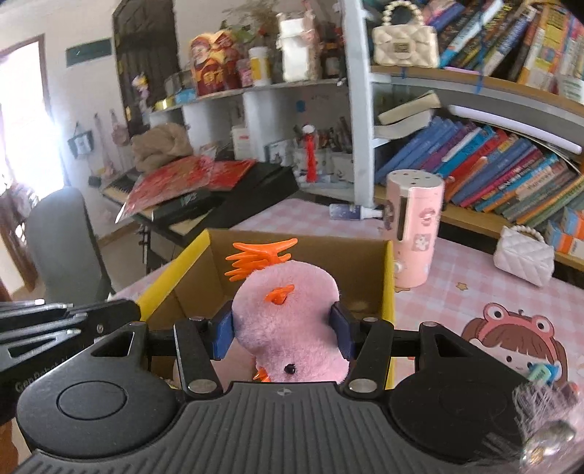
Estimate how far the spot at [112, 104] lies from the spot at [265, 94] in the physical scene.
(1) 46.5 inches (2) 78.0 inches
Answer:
2
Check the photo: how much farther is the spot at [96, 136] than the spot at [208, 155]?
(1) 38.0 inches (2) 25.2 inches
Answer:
1
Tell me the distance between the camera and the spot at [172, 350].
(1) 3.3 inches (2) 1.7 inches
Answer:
1
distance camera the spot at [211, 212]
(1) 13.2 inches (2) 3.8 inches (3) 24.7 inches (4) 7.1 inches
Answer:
3
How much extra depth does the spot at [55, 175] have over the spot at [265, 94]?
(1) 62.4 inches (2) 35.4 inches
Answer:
2
